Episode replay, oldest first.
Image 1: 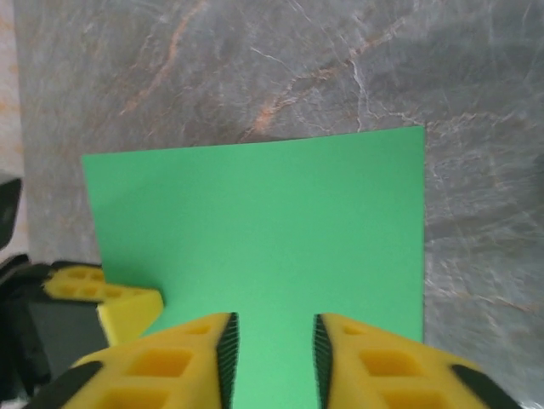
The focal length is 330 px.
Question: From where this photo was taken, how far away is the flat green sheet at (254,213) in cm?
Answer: 18.3 cm

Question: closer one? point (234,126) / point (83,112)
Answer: Point (234,126)

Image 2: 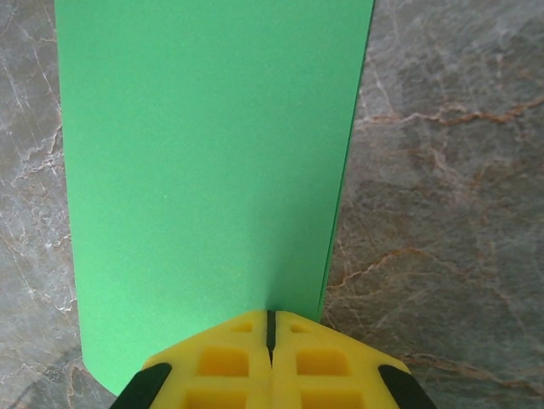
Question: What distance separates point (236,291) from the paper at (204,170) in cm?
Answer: 3.5 cm

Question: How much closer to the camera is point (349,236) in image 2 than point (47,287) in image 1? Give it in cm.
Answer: 10.7 cm

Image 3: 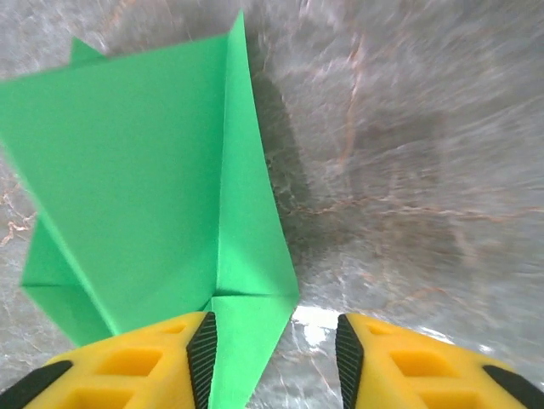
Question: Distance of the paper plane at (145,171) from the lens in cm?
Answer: 10.7 cm

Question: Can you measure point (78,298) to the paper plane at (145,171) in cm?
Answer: 5.5 cm

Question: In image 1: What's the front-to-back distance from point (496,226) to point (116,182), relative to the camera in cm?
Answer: 6.5 cm

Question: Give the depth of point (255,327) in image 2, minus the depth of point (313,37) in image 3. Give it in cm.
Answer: -3.5 cm

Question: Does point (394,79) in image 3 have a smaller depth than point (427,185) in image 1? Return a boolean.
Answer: True

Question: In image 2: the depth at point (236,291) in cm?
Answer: 9.5 cm

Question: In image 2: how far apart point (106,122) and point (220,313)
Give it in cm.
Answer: 6.9 cm

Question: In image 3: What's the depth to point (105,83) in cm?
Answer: 9.3 cm

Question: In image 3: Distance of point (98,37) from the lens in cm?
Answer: 14.2 cm

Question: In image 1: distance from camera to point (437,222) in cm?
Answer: 13.8 cm

